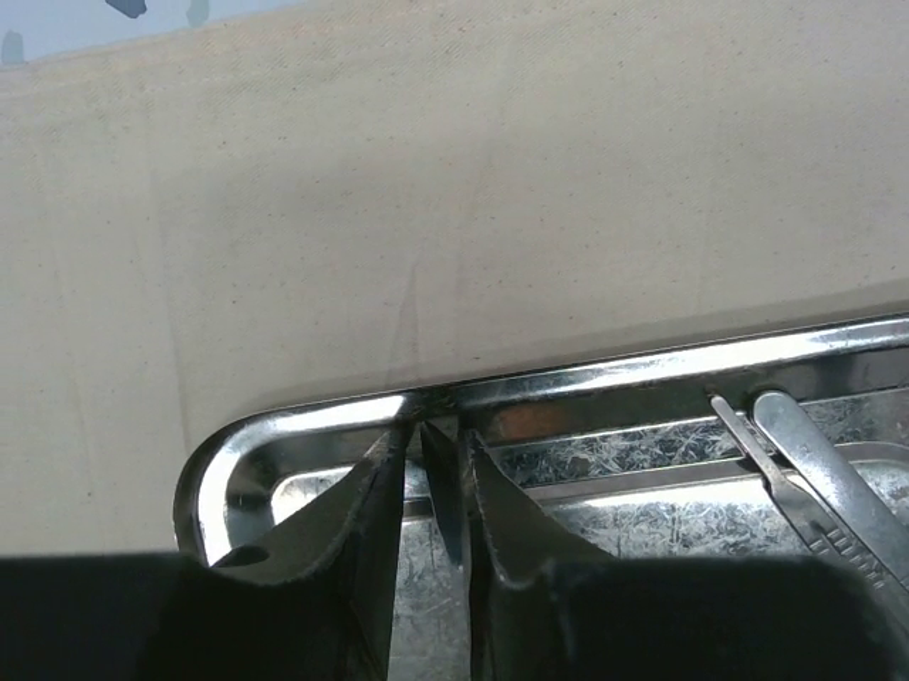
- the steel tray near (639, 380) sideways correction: 5.0 centimeters to the right
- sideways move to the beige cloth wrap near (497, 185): 1.7 centimeters to the right
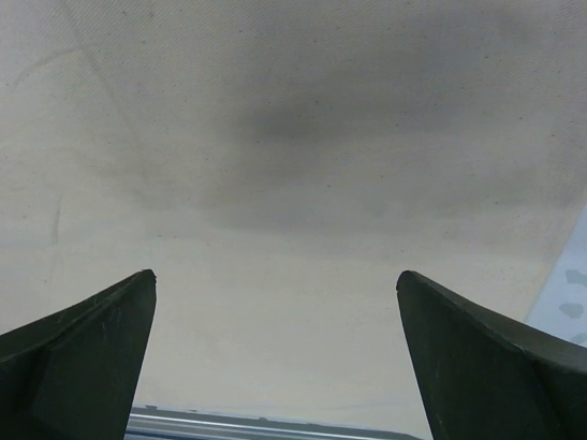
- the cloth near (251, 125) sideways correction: 0.8 centimeters to the left
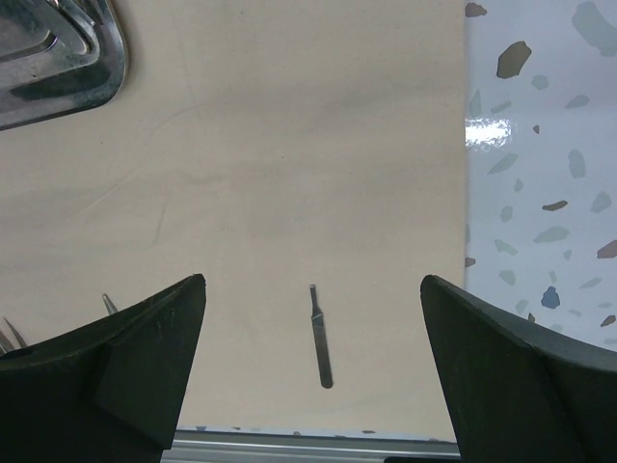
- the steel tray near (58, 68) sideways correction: 15.4 centimeters to the left
